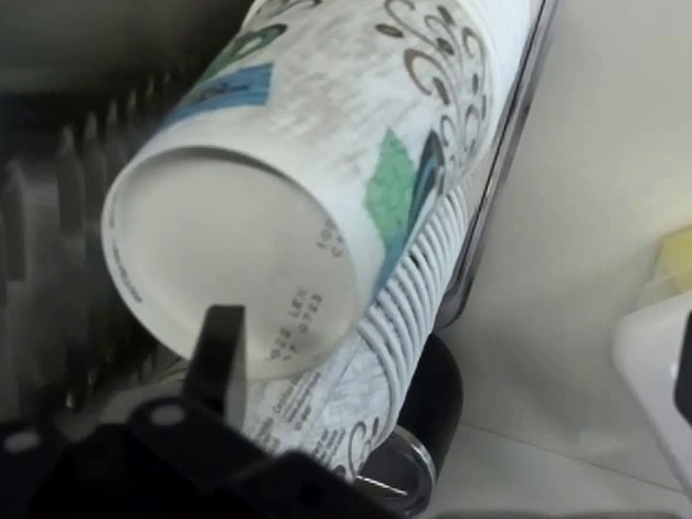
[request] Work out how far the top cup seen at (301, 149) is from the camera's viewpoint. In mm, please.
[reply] 165
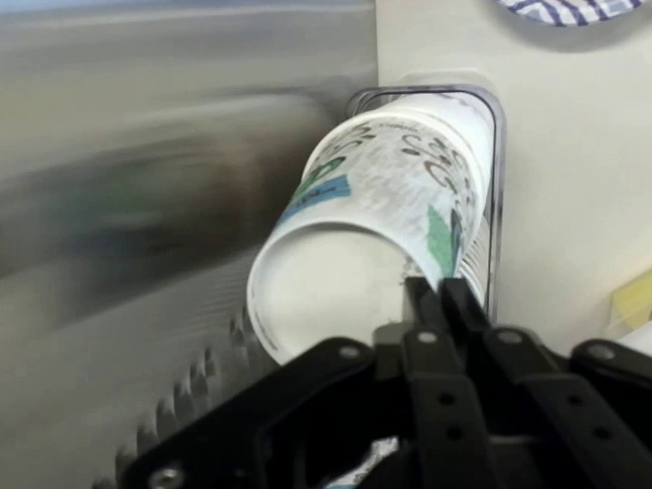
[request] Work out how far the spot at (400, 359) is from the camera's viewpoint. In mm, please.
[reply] 125
